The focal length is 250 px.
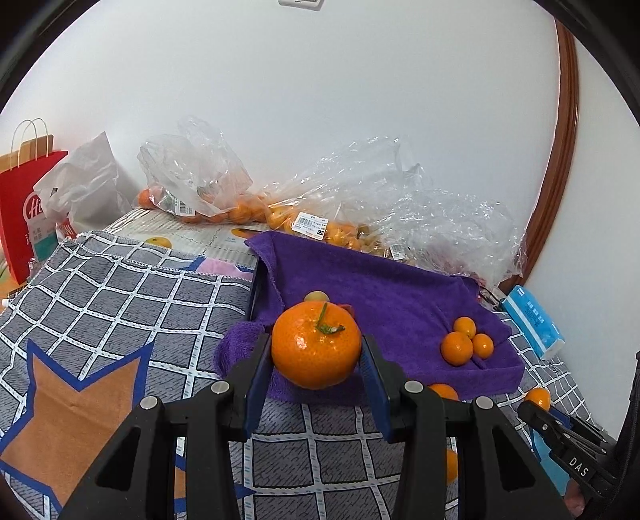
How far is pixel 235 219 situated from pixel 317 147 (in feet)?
0.69

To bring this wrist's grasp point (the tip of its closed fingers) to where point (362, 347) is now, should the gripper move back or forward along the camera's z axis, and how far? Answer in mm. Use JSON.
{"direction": "back", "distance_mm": 23}

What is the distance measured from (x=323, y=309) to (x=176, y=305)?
163mm

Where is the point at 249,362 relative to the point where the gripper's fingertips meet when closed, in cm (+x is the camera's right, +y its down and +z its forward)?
(-2.6, -0.1, -3.9)

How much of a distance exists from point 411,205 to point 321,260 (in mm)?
217

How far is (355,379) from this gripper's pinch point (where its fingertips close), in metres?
0.05

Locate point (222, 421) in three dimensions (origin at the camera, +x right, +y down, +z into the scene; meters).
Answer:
(-0.029, 0.044, 0.063)

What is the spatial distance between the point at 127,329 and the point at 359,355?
18.6 cm

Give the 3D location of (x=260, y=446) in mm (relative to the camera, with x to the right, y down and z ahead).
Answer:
(-35, 105, 124)

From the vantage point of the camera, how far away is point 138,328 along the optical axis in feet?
0.54

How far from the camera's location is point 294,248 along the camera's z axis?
0.32 metres

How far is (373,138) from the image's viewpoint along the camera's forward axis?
353 mm

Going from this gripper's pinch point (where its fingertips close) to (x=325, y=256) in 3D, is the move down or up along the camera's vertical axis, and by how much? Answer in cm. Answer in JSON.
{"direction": "up", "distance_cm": 6.4}

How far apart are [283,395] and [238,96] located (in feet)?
1.62

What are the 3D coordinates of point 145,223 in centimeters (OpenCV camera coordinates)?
(-26.6, -8.6, 30.9)

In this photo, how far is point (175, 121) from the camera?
14.47 inches

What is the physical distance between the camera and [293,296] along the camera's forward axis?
0.871 feet

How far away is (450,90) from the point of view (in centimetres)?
35.9

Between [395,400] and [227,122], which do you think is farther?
[227,122]

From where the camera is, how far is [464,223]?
1.162 ft

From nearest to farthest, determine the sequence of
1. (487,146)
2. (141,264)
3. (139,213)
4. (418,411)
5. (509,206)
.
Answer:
(418,411) → (141,264) → (139,213) → (487,146) → (509,206)

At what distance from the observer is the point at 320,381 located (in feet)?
0.32

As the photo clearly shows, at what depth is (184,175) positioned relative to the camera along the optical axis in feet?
0.83

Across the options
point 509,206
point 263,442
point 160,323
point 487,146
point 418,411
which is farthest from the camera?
point 509,206

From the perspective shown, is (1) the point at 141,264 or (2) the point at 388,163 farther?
(2) the point at 388,163

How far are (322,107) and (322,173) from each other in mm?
145

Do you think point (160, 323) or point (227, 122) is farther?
point (227, 122)
